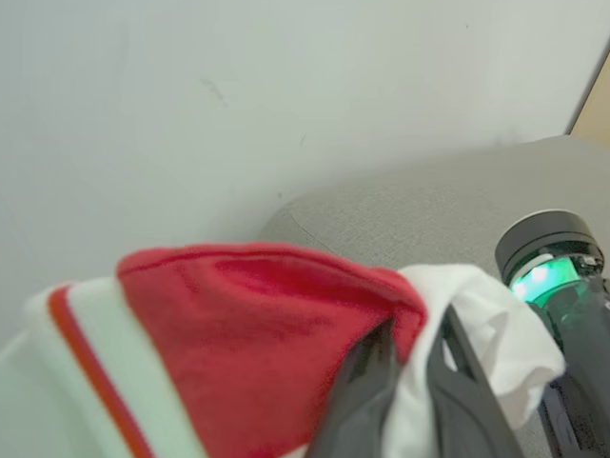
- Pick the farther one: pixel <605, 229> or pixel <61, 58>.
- Pixel <605, 229>
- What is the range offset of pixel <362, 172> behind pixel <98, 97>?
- 36cm
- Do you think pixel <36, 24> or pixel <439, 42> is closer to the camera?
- Pixel <36, 24>
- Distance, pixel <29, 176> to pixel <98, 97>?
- 11cm
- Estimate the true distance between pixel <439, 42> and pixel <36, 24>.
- 65cm
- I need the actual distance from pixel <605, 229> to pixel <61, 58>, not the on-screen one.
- 74cm
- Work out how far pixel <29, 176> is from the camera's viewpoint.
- 55cm
